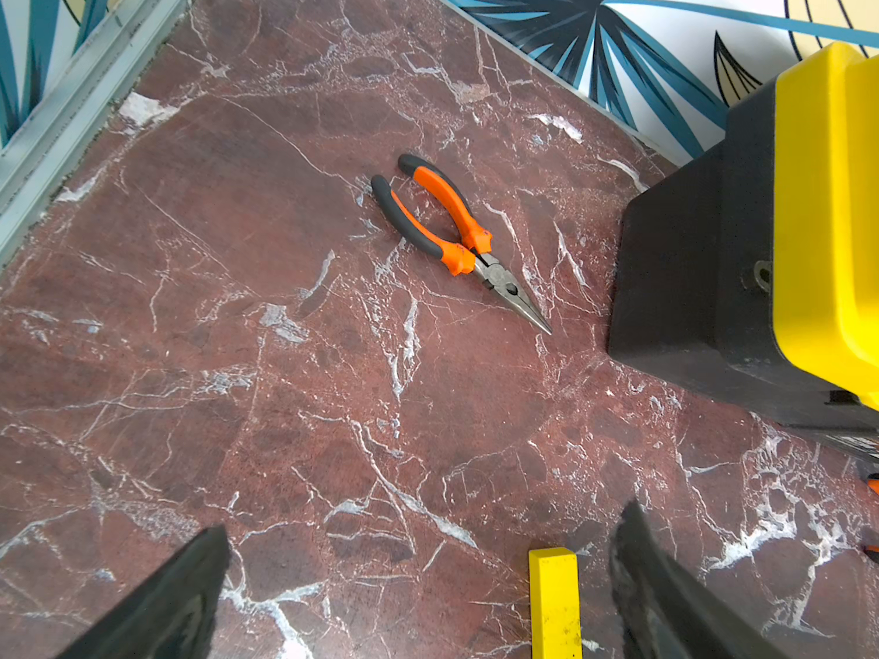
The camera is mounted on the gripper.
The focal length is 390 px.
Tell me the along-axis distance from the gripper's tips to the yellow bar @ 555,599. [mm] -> 89
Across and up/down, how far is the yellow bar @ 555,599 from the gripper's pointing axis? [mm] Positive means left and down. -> (-90, 181)
